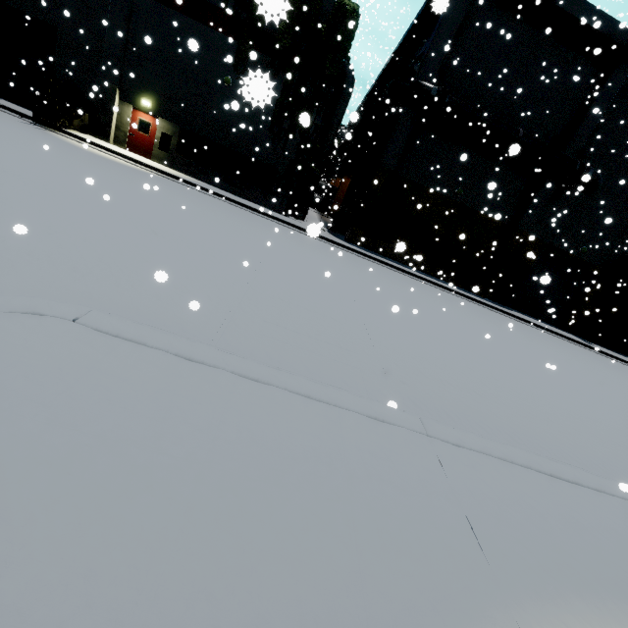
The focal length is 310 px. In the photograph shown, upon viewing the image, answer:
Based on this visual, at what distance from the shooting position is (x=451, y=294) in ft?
63.5

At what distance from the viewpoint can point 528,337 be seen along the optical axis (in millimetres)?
16188

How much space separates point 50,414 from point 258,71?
266 centimetres

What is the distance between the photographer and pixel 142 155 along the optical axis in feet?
61.8

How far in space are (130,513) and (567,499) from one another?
191 inches

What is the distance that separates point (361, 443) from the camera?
3.36 m

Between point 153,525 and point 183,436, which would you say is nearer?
point 153,525

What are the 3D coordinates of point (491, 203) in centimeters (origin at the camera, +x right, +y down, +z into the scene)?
(1157, -721, 2052)

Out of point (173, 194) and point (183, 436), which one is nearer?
point (183, 436)

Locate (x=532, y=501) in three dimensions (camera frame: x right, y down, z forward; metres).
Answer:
(2.51, 2.16, 3.61)

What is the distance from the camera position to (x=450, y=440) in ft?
13.3

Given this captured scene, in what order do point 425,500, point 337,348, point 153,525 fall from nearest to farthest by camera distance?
point 153,525 → point 425,500 → point 337,348

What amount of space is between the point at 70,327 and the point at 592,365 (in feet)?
69.3

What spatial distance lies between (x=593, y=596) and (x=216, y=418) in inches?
145

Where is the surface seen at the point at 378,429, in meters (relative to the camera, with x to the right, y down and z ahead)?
(0.76, 1.35, 3.69)

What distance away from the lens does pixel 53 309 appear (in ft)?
11.0

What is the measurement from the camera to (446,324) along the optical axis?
11.5 m

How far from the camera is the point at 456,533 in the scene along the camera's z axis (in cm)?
278

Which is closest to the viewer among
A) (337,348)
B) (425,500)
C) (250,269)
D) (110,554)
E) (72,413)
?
(110,554)

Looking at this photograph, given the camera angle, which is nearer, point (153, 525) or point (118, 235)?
point (153, 525)

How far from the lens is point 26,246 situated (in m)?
4.86

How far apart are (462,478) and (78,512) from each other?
139 inches

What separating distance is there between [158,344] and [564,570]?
14.9 feet
